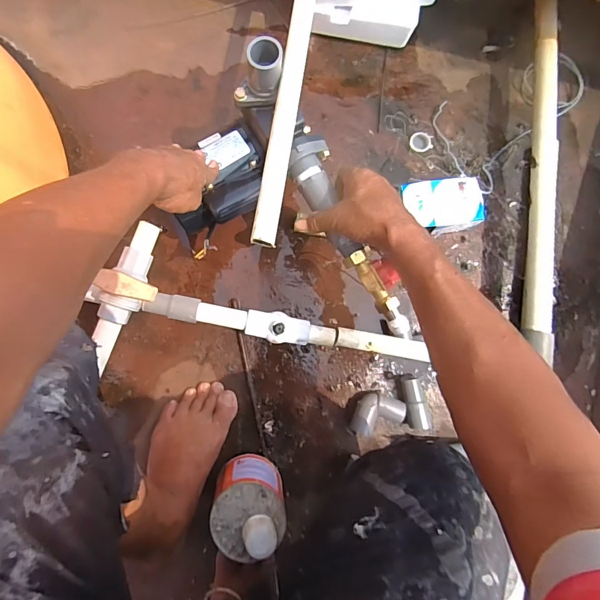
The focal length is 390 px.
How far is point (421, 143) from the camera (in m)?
0.690
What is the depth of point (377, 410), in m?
0.594
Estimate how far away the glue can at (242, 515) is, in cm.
54.9
